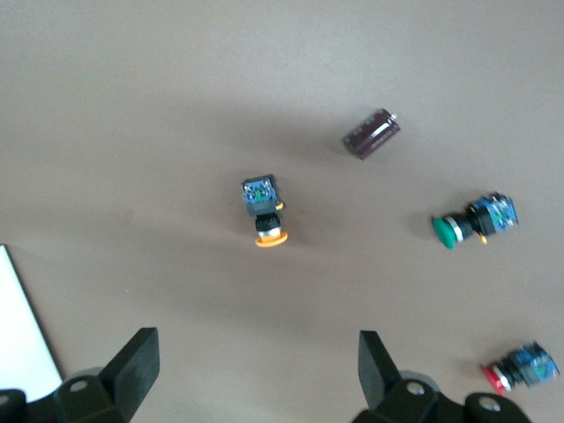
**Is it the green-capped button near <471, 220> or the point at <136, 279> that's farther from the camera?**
The point at <136, 279> is the more distant one.

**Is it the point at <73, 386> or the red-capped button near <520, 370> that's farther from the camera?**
The red-capped button near <520, 370> is the more distant one.

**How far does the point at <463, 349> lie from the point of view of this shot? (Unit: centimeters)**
I'd say 45.2 cm.

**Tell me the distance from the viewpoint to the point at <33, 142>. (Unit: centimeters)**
The depth is 41.3 cm.

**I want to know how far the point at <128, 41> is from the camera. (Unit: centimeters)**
It's about 36.6 cm away.

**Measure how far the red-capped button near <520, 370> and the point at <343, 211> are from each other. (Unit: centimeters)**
About 30.6 cm, straight-line.

